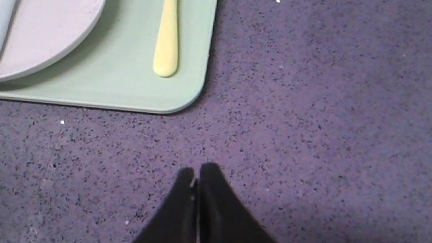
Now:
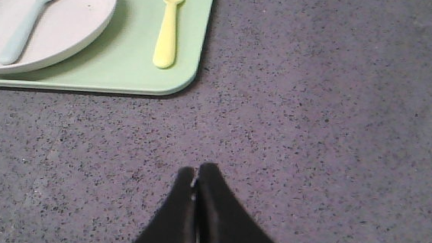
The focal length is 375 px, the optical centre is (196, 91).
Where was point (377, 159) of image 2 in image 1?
[402, 199]
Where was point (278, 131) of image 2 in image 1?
[294, 161]
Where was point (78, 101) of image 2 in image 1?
[71, 115]
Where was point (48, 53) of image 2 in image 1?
[32, 52]
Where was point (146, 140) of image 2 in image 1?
[149, 169]
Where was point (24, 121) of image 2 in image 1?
[11, 141]
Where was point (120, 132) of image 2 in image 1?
[119, 157]
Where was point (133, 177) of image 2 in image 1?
[137, 215]
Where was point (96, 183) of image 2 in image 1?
[97, 222]
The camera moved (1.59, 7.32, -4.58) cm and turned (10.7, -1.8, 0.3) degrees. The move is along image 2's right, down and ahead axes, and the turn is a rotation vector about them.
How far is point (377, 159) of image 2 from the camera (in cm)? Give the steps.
Match in image 1: (402, 199)
Lens distortion: small
With the camera's turn undone = (402, 199) rotated by (-10.7, 1.8, -0.3) degrees = (435, 282)
Parallax in y = 282 - 159 = 123 px
Pixels from centre = 282 - 91 = 191 px
Depth = (focal length · move down - pixels from centre · move ahead) / parallax = (375 · 7.32 - 191 · (-4.58)) / 123 = (2745 - (-874.78)) / 123 = 3619.78 / 123 = 29.4 cm
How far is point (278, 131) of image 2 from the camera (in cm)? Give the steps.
Match in image 1: (294, 161)
Lens distortion: small
With the camera's turn undone = (294, 161) rotated by (-10.7, 1.8, -0.3) degrees = (313, 237)
Parallax in y = 237 - 131 = 106 px
Pixels from centre = 237 - 91 = 146 px
Depth = (focal length · move down - pixels from centre · move ahead) / parallax = (375 · 7.32 - 146 · (-4.58)) / 106 = (2745 - (-668.68)) / 106 = 3413.68 / 106 = 32.2 cm
